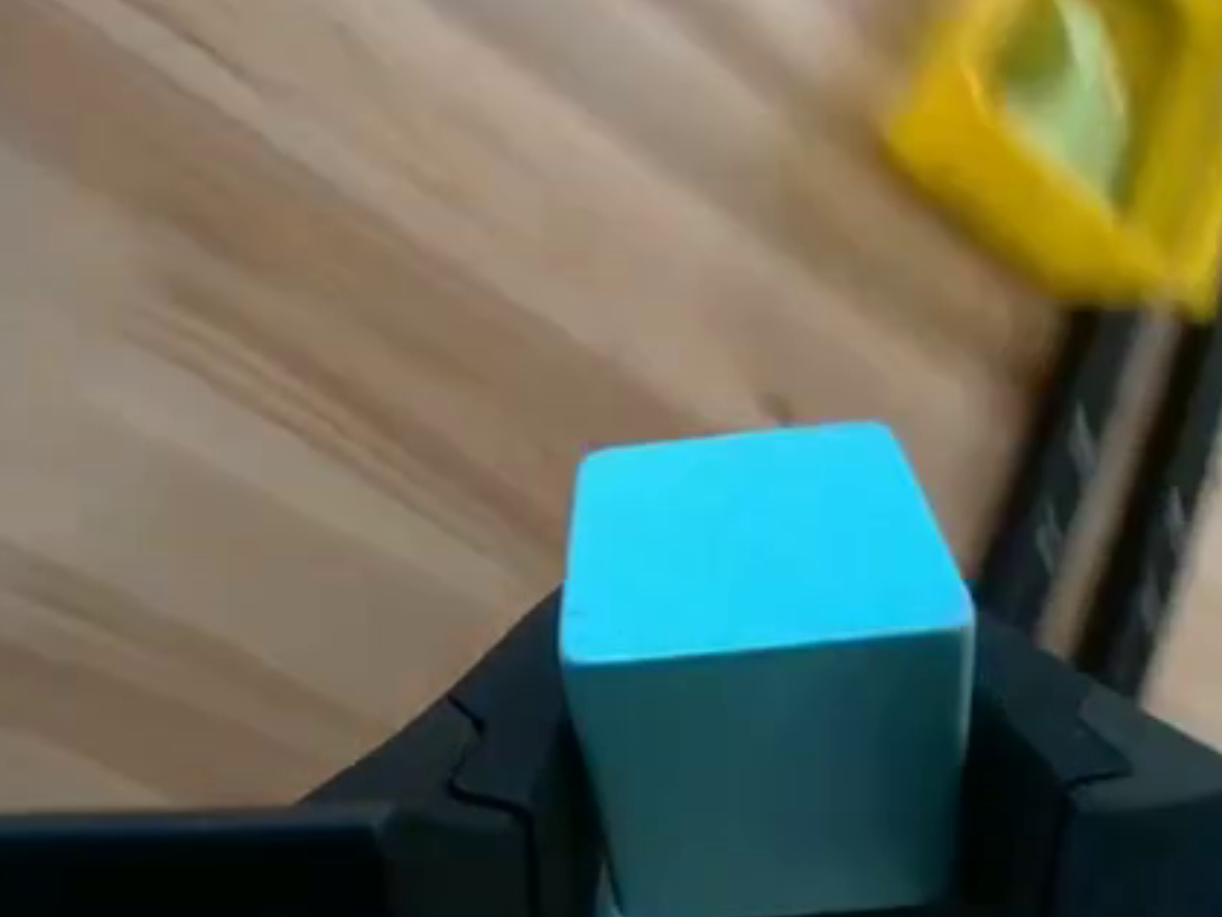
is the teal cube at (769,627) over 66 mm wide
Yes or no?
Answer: no
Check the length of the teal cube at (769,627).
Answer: roughly 46 mm
